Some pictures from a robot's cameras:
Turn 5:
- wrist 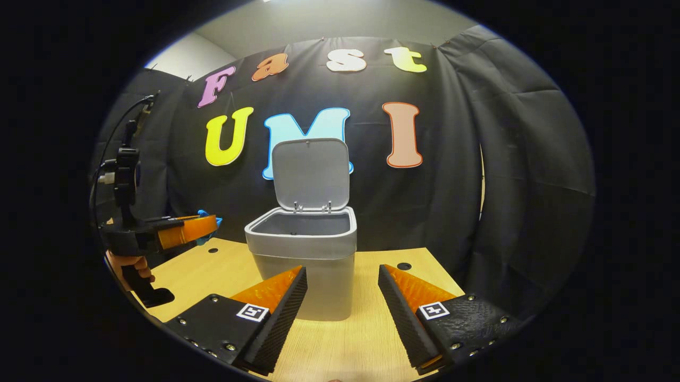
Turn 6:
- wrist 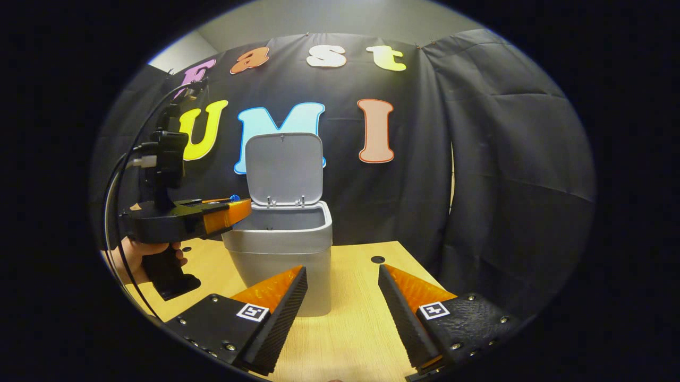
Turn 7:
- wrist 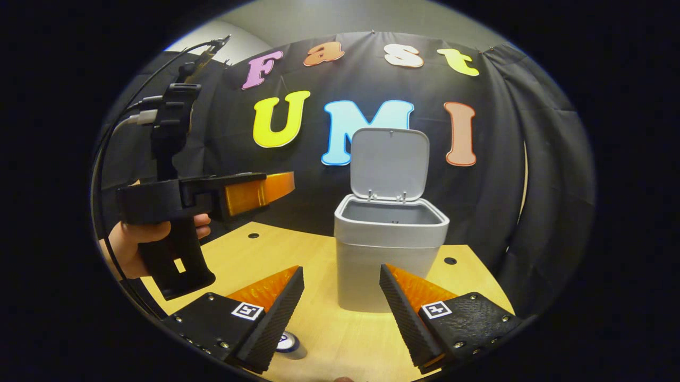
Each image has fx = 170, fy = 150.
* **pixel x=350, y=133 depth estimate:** 58.2cm
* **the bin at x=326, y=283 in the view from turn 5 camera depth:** 27.3cm
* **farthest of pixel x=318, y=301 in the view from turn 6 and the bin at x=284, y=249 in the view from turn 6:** pixel x=318, y=301 in the view from turn 6
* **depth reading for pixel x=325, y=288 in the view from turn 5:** 27.7cm
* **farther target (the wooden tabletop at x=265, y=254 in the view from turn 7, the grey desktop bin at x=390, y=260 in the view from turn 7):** the wooden tabletop
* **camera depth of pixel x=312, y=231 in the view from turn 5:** 44.2cm
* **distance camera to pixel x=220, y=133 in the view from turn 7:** 73.4cm
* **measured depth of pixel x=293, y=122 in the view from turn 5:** 57.6cm
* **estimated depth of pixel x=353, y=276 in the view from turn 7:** 29.5cm
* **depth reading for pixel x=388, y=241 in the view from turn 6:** 76.1cm
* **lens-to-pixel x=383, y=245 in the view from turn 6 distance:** 72.0cm
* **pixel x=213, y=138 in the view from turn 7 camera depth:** 74.6cm
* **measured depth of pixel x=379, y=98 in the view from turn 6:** 58.3cm
